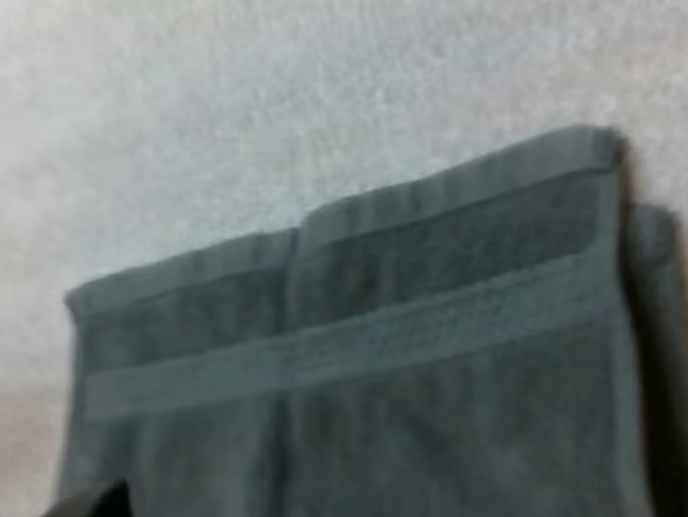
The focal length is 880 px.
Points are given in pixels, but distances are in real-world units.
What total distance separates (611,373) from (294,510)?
0.505 ft

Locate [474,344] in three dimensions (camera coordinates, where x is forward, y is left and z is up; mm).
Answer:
(344, -51, -34)

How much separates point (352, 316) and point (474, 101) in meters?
0.10

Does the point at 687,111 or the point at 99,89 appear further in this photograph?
the point at 99,89

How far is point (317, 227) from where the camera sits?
0.40m

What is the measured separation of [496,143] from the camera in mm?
352

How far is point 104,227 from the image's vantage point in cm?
49.2

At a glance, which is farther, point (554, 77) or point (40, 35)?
point (40, 35)

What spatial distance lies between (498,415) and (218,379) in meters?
0.15

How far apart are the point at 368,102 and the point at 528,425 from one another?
0.16m

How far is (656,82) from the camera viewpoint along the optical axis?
1.038 feet

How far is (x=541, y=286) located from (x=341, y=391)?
10.1cm

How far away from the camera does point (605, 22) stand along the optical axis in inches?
13.05

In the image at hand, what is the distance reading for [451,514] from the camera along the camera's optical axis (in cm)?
33.7

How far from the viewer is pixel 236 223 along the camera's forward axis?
0.43 meters

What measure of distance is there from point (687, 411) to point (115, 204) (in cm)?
31.9

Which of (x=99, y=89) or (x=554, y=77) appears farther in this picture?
(x=99, y=89)

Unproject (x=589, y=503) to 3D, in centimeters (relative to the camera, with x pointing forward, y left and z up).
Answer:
(30.7, -8.6, -8.6)

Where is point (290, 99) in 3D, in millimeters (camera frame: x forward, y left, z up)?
(423, 25, 75)

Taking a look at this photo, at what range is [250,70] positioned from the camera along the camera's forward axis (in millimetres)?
442

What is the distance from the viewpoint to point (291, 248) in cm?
40.8
